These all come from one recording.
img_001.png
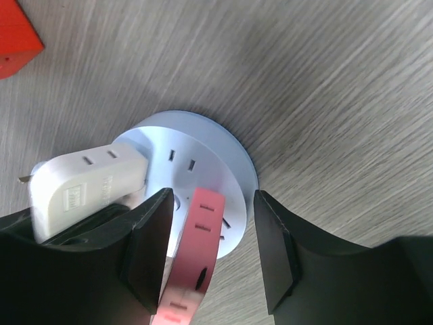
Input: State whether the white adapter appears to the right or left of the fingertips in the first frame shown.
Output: Left
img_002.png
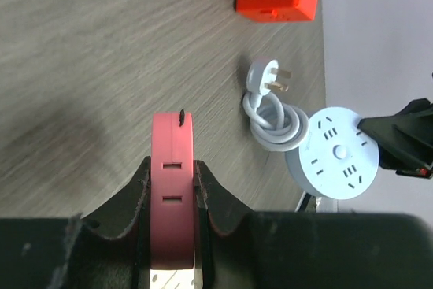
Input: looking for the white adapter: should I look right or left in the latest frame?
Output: Right
